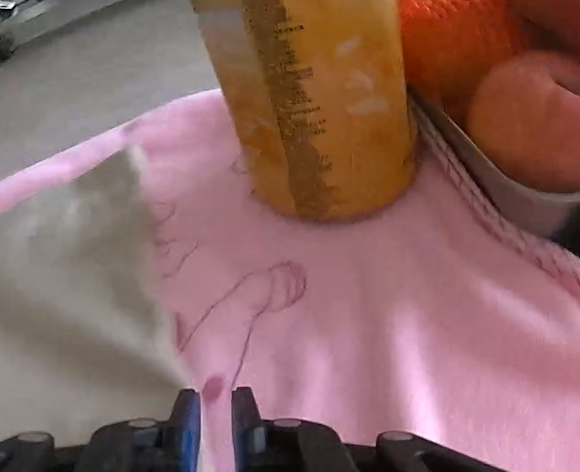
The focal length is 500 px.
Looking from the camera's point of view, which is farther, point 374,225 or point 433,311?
point 374,225

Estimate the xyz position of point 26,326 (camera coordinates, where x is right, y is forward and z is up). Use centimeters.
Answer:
(-13.2, 22.6, -4.4)

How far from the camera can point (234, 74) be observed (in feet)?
0.666

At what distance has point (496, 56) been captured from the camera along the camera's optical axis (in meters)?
0.216

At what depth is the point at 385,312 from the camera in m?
0.199

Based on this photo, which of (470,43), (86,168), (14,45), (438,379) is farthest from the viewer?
(14,45)

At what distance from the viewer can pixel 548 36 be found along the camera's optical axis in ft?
0.690

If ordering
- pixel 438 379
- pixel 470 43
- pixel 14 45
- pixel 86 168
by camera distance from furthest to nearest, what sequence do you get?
pixel 14 45 > pixel 86 168 > pixel 470 43 > pixel 438 379

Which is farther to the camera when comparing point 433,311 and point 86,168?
point 86,168

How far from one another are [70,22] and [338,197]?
7.004 feet

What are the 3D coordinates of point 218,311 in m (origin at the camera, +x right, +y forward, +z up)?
(-0.031, 0.217, -0.033)

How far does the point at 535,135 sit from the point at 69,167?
0.913 ft

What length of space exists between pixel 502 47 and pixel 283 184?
0.128 m

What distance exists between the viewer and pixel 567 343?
0.170 m

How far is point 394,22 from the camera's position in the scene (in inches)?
7.76

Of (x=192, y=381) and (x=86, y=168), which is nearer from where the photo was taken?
(x=192, y=381)

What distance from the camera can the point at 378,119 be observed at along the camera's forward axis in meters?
0.212

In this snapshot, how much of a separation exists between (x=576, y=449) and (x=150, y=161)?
10.74 inches

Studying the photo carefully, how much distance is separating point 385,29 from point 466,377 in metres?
0.139

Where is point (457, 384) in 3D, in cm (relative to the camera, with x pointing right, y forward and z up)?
(6.3, 17.2, -5.3)

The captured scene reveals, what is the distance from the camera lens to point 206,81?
4.046ft

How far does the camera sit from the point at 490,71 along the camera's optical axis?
0.654 feet

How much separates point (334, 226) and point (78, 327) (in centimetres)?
13.0
